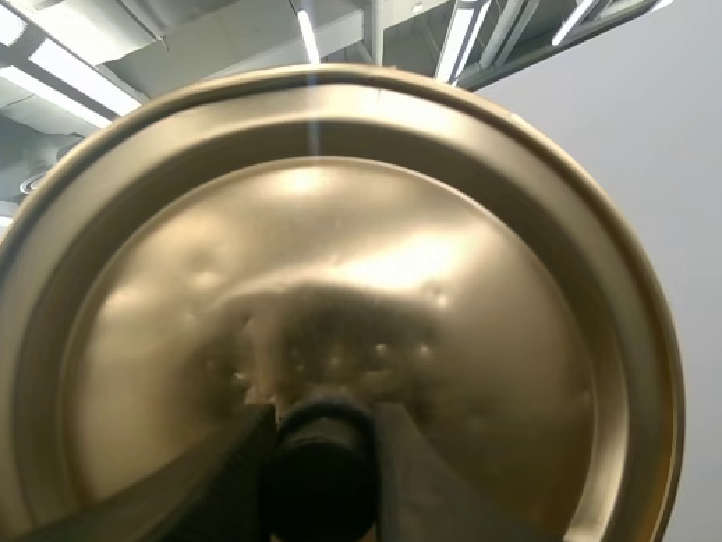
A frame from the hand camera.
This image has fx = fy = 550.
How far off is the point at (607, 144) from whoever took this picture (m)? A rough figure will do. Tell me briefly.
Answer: I'd estimate 0.57 metres.
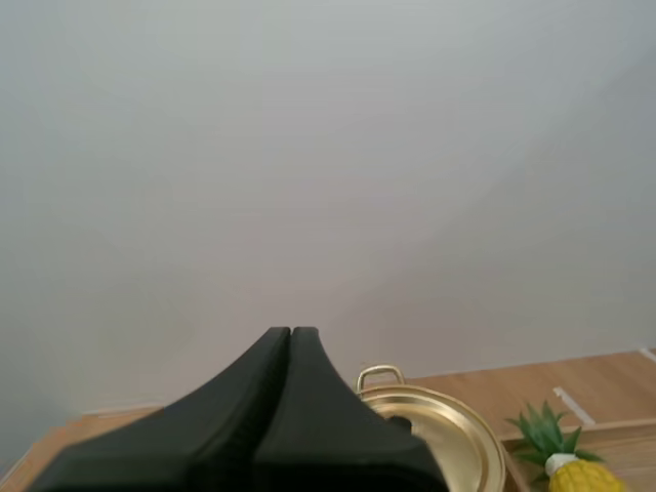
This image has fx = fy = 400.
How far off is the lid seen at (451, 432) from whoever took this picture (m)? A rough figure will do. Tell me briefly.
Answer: I'd estimate 0.36 metres.
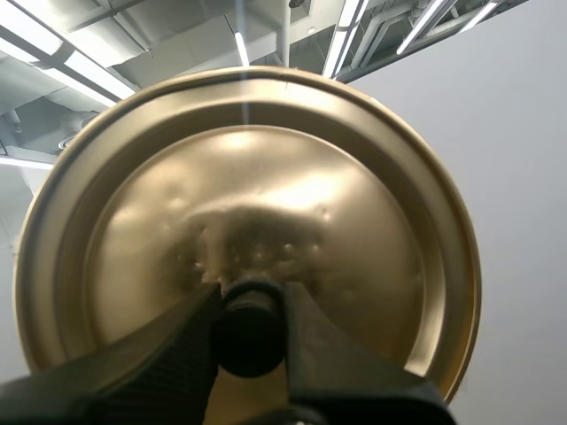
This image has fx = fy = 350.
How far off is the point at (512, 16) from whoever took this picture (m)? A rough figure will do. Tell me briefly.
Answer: I'd estimate 0.59 metres.
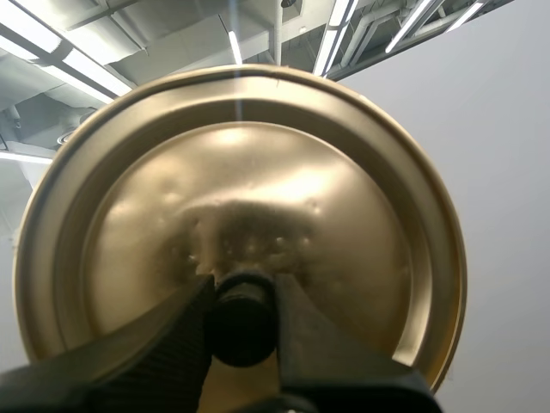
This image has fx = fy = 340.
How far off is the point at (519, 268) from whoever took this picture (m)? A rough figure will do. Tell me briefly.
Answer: I'd estimate 0.51 metres.
